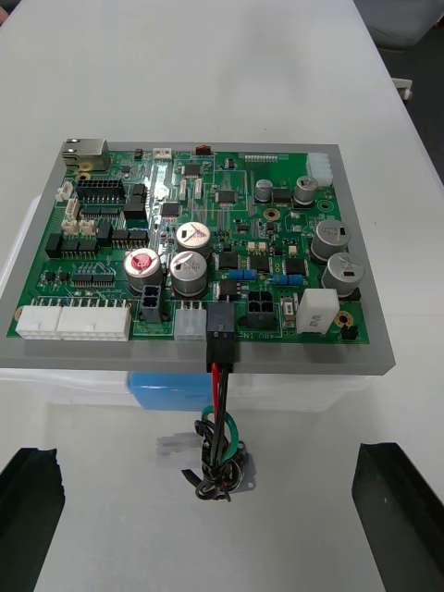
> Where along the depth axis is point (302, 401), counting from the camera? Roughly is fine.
Roughly 27 cm.
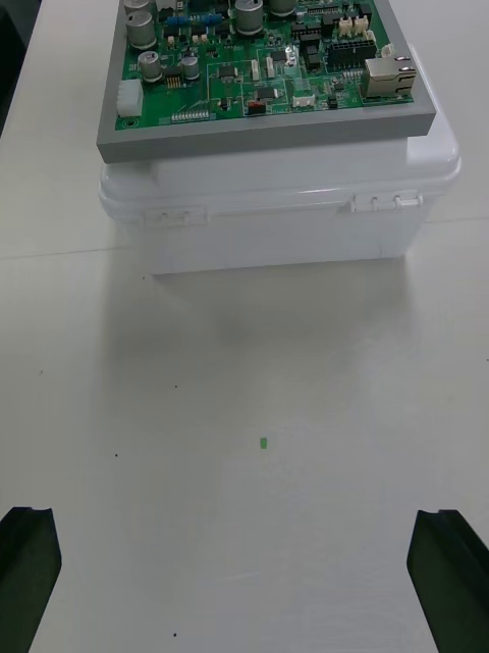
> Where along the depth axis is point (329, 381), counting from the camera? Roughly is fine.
Roughly 32 cm.
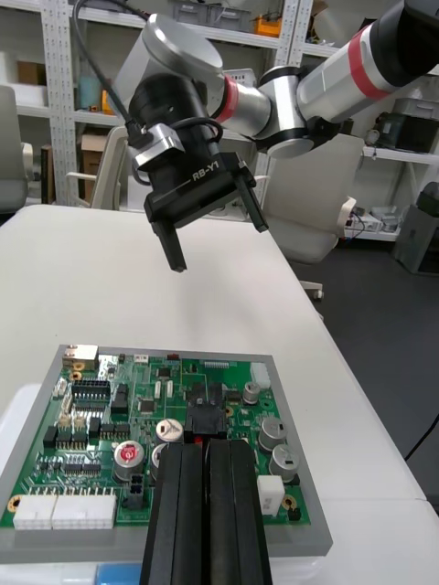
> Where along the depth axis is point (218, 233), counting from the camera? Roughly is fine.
Roughly 104 cm.
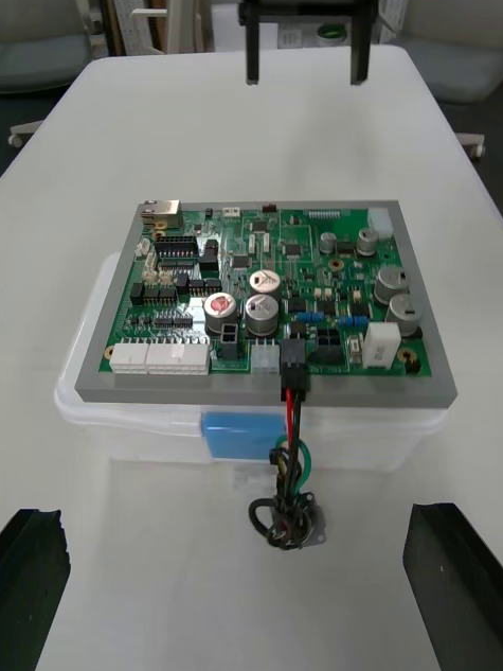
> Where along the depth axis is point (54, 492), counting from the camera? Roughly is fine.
Roughly 34 cm.
